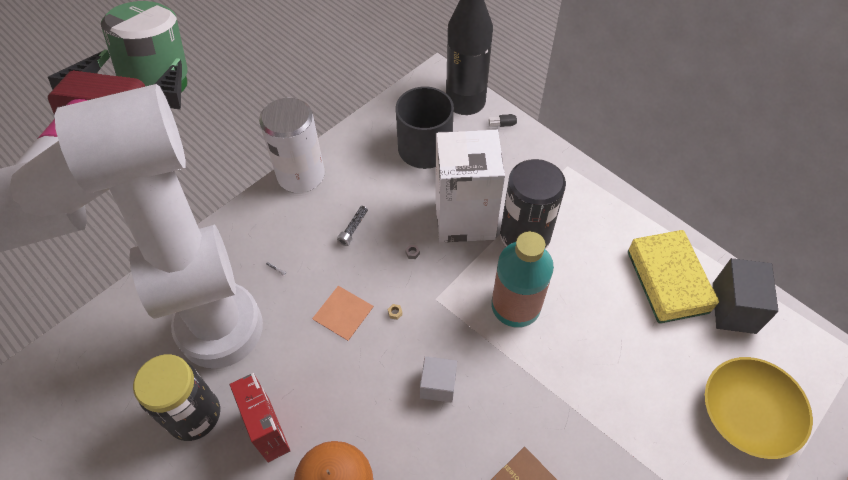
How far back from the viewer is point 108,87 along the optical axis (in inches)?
29.14

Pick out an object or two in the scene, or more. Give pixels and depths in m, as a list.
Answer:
- box (259, 418): 0.676 m

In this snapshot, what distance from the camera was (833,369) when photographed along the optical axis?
0.79 metres

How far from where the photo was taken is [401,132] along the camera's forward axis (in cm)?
90.5

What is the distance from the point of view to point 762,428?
0.74 metres

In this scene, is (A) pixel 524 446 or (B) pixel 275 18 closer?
(A) pixel 524 446

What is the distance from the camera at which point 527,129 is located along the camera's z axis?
982 millimetres

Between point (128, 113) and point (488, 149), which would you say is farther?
point (488, 149)

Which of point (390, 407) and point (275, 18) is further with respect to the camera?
point (275, 18)

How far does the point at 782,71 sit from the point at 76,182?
1.00 metres

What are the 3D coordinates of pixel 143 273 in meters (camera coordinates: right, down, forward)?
(-0.270, 0.032, 0.653)

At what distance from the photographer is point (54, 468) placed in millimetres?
732

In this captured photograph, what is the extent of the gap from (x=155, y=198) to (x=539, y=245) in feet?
1.24

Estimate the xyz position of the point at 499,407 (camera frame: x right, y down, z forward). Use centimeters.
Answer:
(8.5, 18.9, 76.4)

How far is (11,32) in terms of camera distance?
2.08 m

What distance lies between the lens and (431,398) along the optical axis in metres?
0.77

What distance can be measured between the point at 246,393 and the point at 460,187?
1.060 feet

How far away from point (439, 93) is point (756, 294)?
1.522ft
